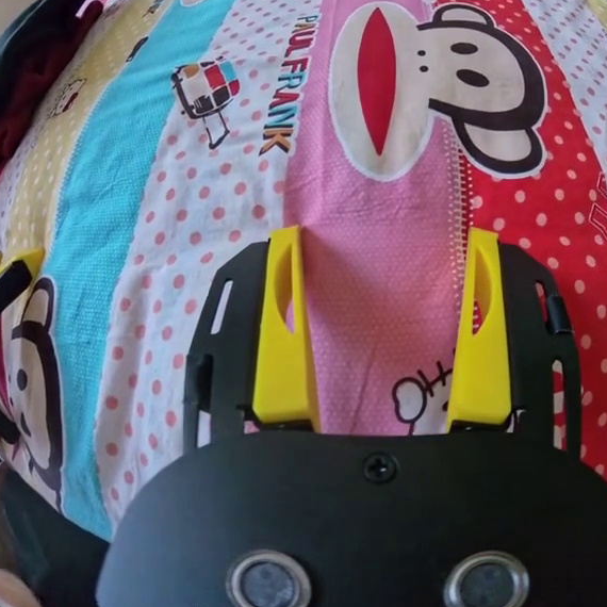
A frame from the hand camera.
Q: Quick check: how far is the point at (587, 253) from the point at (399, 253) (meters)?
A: 0.119 m
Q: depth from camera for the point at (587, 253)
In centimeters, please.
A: 12.2 cm
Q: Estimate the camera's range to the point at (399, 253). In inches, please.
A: 5.9 in
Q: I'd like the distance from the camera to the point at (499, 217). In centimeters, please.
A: 13.9 cm
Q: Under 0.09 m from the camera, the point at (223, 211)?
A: no
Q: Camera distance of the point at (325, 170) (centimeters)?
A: 16.9 cm
